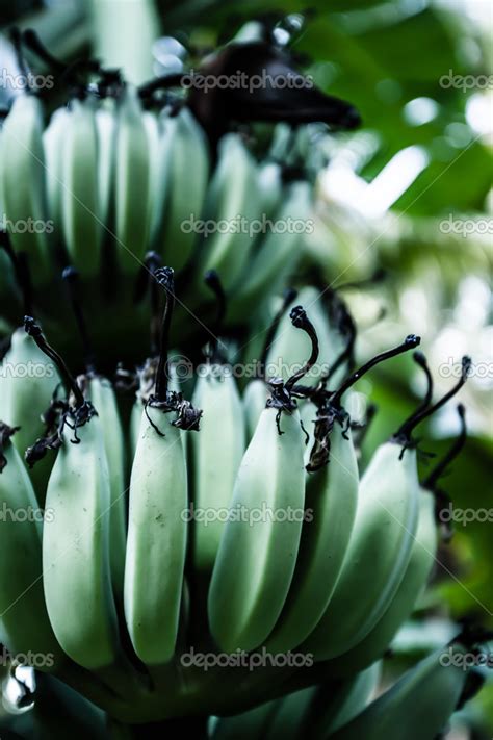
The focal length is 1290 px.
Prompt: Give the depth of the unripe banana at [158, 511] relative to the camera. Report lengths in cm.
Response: About 40.5 cm

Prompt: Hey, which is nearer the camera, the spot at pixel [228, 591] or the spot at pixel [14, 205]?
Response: The spot at pixel [228, 591]

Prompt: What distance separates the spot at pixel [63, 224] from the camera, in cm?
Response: About 50.6 cm

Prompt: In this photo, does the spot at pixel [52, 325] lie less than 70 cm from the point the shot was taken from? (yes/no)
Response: Yes

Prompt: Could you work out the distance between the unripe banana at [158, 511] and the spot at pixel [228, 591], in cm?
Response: About 3.6 cm

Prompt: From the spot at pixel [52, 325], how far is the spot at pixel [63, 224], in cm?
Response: About 4.2 cm

